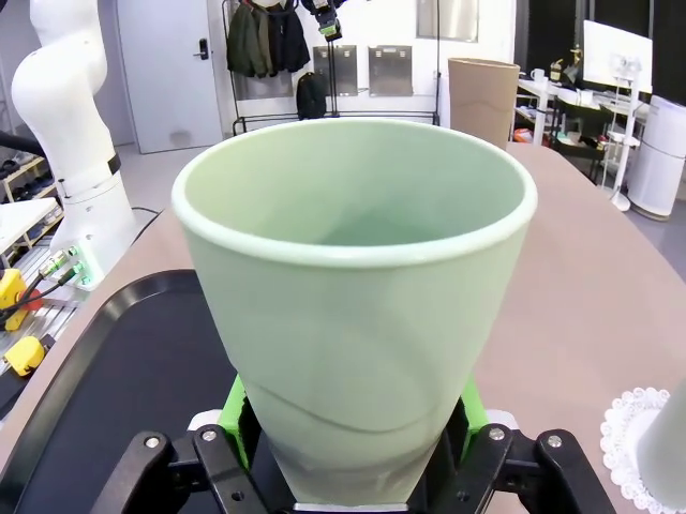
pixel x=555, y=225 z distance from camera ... 15 inches
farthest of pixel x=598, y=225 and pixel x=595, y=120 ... pixel x=595, y=120
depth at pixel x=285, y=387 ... 3 inches
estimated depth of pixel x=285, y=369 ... 3 inches
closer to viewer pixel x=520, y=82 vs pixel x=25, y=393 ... pixel x=25, y=393
